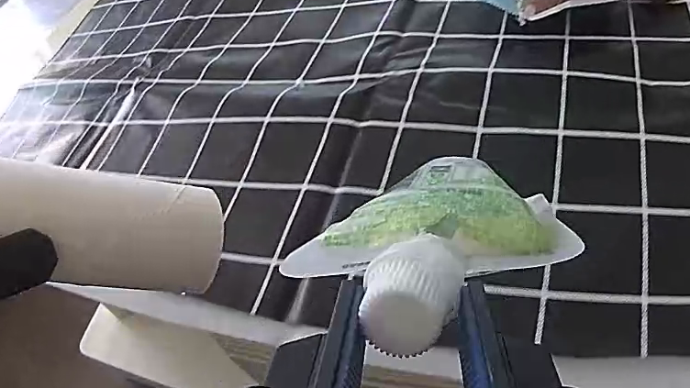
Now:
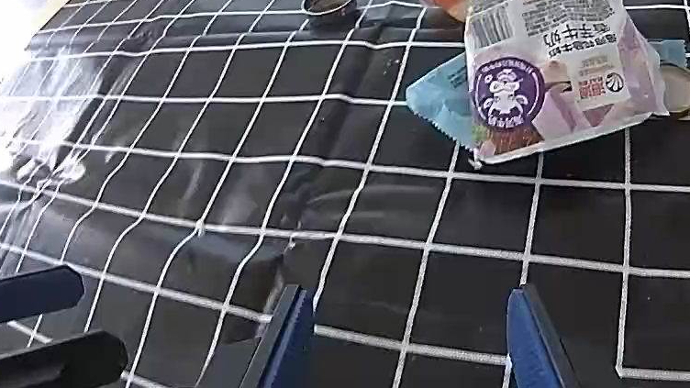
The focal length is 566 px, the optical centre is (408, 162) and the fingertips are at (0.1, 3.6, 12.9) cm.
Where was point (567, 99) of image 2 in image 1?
out of view
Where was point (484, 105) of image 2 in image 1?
out of view
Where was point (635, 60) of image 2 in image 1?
out of view
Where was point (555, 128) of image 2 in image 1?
out of view
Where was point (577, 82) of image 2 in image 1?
out of view
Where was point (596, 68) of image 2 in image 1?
out of view
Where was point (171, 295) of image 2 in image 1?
[280, 120]
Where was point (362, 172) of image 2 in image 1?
[433, 38]
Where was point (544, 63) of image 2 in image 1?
out of view
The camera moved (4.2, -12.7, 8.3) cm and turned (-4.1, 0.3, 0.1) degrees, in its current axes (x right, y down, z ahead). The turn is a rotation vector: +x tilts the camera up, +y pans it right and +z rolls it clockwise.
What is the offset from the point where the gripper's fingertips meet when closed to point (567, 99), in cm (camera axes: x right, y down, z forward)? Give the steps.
In image 1: out of view, so can't triangulate
Depth ≈ 27.5 cm
Right of the camera ≈ 8.0 cm
Down from the camera ≈ -3.2 cm
Offset = (right, down, depth) - fingertips = (8.0, -3.2, 27.5) - (0.1, 3.6, 12.9) = (7.9, -6.8, 14.6) cm
Would the fingertips close on that exact spot? no
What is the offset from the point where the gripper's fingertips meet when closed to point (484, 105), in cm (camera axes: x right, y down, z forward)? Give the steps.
In image 1: out of view, so can't triangulate
Depth ≈ 29.2 cm
Right of the camera = (x - centre x) × depth / focal length = (484 - 408) × 29.2 / 566 = 3.9 cm
Down from the camera = (y - centre y) × depth / focal length = (105 - 162) × 29.2 / 566 = -2.9 cm
Offset = (right, down, depth) - fingertips = (3.9, -2.9, 29.2) - (0.1, 3.6, 12.9) = (3.8, -6.5, 16.3) cm
Would the fingertips close on that exact spot? no
